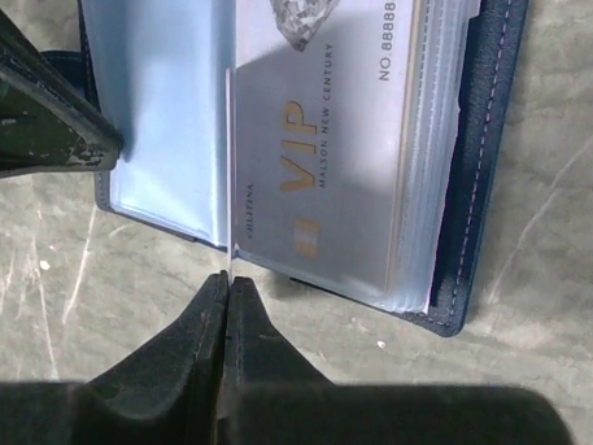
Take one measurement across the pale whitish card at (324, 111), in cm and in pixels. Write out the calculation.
True span ≈ 7.5 cm
Endpoints: (318, 284), (328, 16)
Span in the image = √((328 - 318)² + (284 - 16)²) = 268 px
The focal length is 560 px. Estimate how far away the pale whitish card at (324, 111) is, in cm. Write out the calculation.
Distance from the camera = focal length × true span / span in the image = 560 × 7.5 / 268 = 15.7 cm
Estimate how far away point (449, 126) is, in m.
0.14
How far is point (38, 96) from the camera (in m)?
0.18
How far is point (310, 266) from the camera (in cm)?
16.6
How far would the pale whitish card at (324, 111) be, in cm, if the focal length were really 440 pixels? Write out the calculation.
Distance from the camera = focal length × true span / span in the image = 440 × 7.5 / 268 = 12.3 cm
